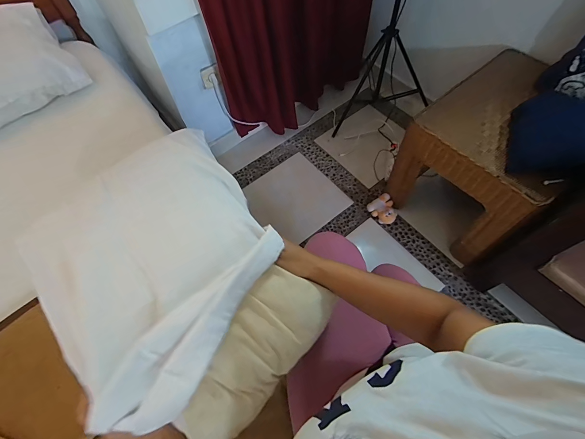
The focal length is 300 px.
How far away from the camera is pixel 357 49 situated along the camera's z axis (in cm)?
153.2

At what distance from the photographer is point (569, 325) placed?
2.757 ft

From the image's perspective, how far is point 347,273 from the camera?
434 millimetres

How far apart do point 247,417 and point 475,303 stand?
3.329ft

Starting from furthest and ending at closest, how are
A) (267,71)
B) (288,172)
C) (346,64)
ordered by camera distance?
1. (346,64)
2. (288,172)
3. (267,71)

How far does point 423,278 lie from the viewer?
45.81 inches

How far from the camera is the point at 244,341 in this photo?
0.39 meters

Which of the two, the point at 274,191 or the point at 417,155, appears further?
the point at 274,191

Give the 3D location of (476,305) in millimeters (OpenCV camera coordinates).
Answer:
(675, 316, 1107)

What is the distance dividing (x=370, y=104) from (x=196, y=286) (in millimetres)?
1548

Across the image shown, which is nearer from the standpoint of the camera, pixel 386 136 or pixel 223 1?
pixel 223 1

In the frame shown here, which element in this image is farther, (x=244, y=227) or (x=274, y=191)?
(x=274, y=191)

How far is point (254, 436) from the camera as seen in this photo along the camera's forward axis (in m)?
0.55

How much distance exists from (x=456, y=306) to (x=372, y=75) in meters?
1.46

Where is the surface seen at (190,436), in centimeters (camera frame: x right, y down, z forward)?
(-12.9, 27.5, 38.2)

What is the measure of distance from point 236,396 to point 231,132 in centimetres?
131.0

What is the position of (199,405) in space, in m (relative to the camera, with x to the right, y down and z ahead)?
(-0.117, 0.234, 0.380)

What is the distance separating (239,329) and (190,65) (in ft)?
3.57

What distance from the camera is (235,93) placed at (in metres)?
1.29

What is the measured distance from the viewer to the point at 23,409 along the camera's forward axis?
0.58 m

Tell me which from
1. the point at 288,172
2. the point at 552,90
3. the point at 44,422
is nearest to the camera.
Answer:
the point at 44,422

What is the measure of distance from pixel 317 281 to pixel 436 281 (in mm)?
893

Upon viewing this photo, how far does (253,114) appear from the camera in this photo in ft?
4.59
